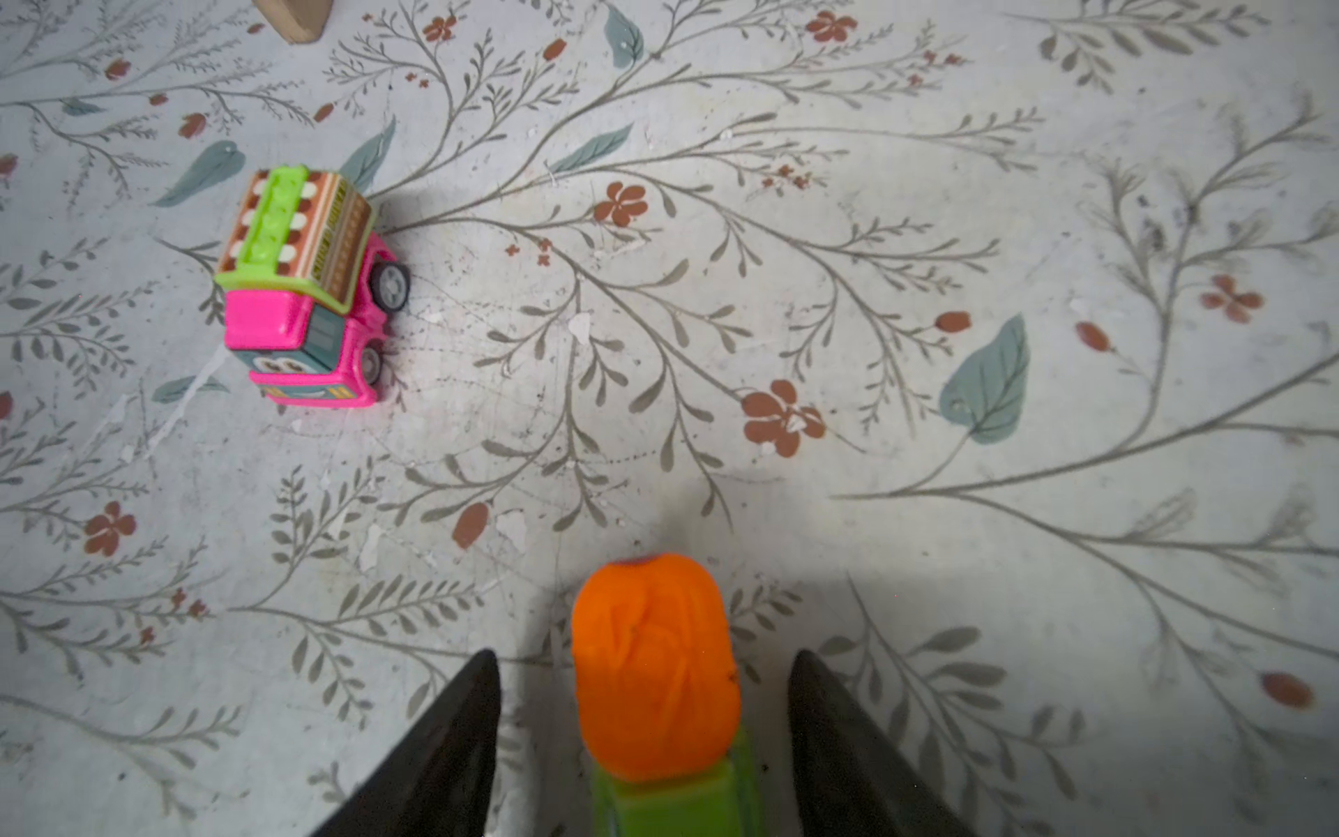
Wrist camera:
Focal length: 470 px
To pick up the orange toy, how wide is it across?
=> 0.9 inches.
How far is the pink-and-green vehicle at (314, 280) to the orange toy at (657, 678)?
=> 4.2 inches.
